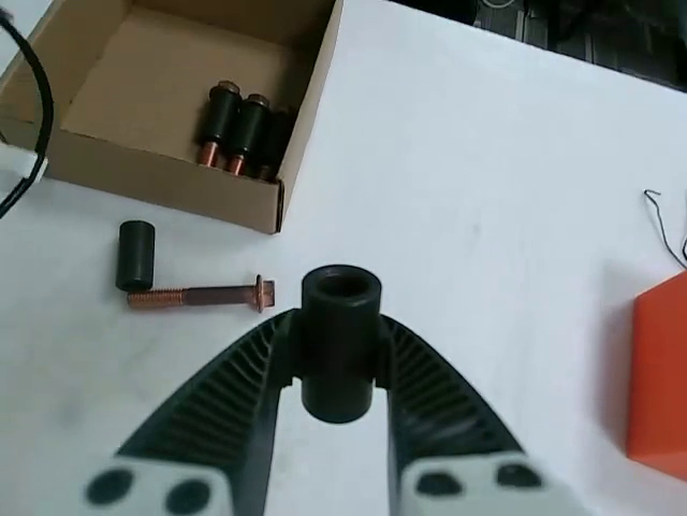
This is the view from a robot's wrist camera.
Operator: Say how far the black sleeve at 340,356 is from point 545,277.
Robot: ~0.210 m.
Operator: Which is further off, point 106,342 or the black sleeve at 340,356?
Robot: Point 106,342.
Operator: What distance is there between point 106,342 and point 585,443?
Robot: ~0.252 m.
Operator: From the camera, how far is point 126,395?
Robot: ~0.231 m.
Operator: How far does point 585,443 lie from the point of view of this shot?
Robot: ~0.257 m.
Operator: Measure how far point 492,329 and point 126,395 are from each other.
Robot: ~0.195 m.
